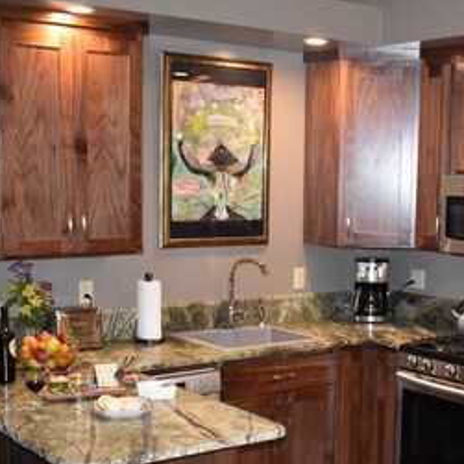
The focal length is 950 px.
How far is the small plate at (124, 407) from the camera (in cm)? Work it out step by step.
Edge pixels: (93, 406), (148, 409)
True size ≈ 19.3 cm
Apparent size = √((148 − 93)² + (409 − 406)²) = 55 px
Distance from the camera = focal length × true size / apparent size = 950 × 19.3 / 55 = 333.4 cm
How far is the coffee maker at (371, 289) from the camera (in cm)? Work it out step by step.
Edge pixels: (370, 256), (370, 322)
True size ≈ 38.3 cm
Apparent size = 322 − 256 = 66 px
Distance from the camera = focal length × true size / apparent size = 950 × 38.3 / 66 = 551.3 cm
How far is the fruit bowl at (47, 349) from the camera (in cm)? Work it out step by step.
Edge pixels: (18, 348), (76, 354)
True size ≈ 23.5 cm
Apparent size = √((76 − 18)² + (354 − 348)²) = 58 px
Distance from the camera = focal length × true size / apparent size = 950 × 23.5 / 58 = 384.9 cm
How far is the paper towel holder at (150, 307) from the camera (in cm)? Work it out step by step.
Edge pixels: (149, 272), (148, 343)
True size ≈ 35.4 cm
Apparent size = √((149 − 148)² + (343 − 272)²) = 71 px
Distance from the camera = focal length × true size / apparent size = 950 × 35.4 / 71 = 473.7 cm
